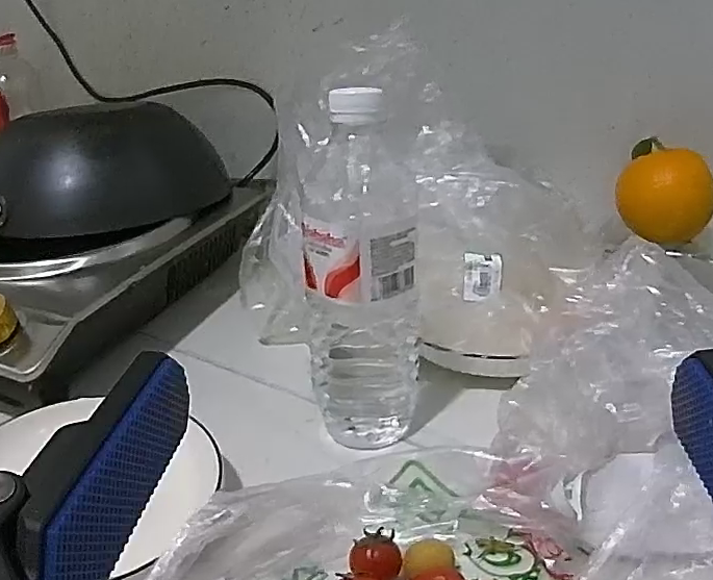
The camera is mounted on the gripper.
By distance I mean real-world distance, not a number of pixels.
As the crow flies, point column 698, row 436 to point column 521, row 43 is 58.6 cm.
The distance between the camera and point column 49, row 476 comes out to 8.7 cm.
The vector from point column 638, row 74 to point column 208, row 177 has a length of 45.4 cm.
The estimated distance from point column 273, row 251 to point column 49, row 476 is 43.3 cm.
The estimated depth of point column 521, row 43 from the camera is 60.8 cm.
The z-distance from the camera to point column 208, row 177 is 64.2 cm.
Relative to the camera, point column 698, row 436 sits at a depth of 10.5 cm.
